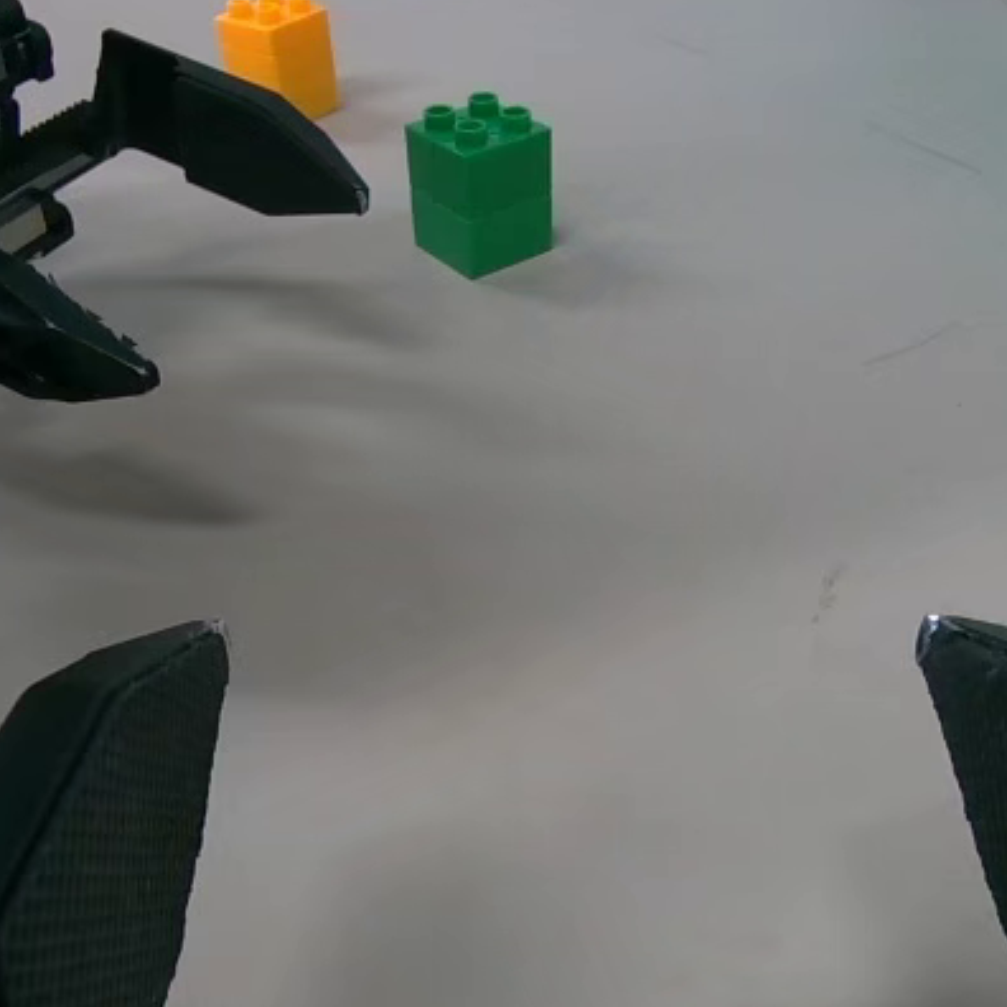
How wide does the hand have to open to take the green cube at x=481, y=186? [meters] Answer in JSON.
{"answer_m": 0.041}
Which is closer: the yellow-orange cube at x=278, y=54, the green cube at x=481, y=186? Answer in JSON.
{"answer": "green cube"}
